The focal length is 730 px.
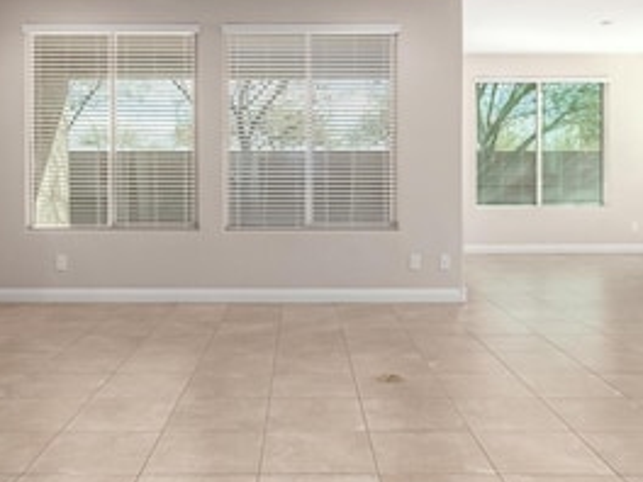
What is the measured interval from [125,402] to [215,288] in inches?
110

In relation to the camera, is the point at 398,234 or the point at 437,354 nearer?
the point at 437,354

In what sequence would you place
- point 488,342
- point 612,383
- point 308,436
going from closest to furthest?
point 308,436 < point 612,383 < point 488,342

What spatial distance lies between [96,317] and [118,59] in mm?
2332

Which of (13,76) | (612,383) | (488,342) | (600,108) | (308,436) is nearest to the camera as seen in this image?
(308,436)

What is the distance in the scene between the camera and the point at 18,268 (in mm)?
6624

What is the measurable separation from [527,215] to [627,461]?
784cm

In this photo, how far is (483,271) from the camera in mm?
8969

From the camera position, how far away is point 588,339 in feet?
17.9

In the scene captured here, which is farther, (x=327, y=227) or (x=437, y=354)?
(x=327, y=227)

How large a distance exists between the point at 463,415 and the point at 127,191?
3988 millimetres

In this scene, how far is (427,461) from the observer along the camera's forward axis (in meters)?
3.18

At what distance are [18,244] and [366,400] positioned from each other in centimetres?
409

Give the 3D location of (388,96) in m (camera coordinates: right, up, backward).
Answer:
(0.61, 1.34, -6.56)

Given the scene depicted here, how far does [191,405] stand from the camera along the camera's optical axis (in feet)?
12.7

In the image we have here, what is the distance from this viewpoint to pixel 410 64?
6.52m

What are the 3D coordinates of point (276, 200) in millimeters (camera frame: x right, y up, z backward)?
(-421, 385, -6649)

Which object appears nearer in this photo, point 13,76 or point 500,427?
point 500,427

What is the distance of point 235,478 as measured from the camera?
298cm

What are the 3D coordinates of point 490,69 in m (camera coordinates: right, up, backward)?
(2.47, 2.54, -10.57)

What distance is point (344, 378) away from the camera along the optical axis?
4381mm

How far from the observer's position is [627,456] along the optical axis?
3.28 m

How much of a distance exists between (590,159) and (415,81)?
17.1ft
